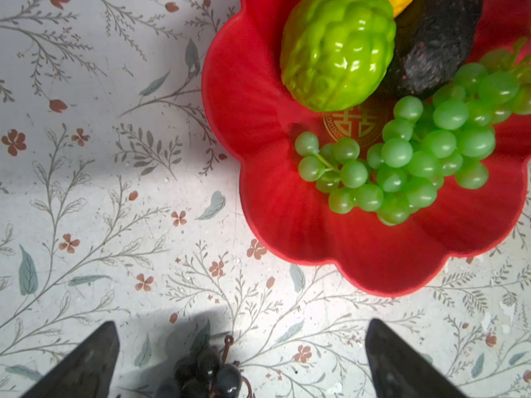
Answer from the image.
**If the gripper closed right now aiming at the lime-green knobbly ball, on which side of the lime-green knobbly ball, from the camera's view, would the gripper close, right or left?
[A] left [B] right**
[A]

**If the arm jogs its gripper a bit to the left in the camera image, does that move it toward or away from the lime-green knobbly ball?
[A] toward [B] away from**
[B]

